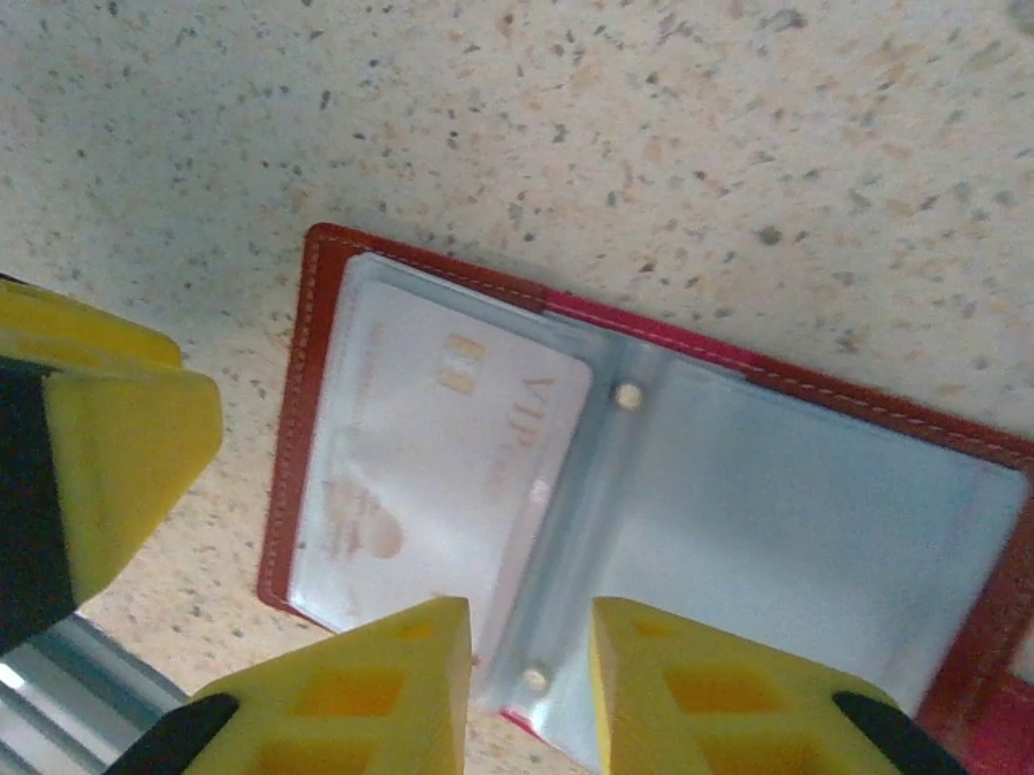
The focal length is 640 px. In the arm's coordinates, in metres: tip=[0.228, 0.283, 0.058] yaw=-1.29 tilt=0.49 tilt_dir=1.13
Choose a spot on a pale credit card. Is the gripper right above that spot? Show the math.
Pale credit card: pixel (430, 469)
Where the gripper would land: (598, 538)
Gap right in the image ≈ -0.041 m
Gap up in the image ≈ 0.010 m
Image right, in the arm's axes = (cos(yaw), sin(yaw)) = (cos(-1.29), sin(-1.29)) = (0.277, -0.961)
Image up, in the arm's axes = (-sin(yaw), cos(yaw)) = (0.961, 0.277)
Move = gap right × image right + gap up × image up = -0.041 × (0.277, -0.961) + 0.010 × (0.961, 0.277) = (-0.002, 0.042) m
Goal = tip + move = (0.228, 0.283) + (-0.002, 0.042) = (0.226, 0.325) m
Length of the move = √((-0.002)² + 0.042²) = 0.042 m
Lined up (within 0.02 m)? 0.042 ≥ 0.02, so no
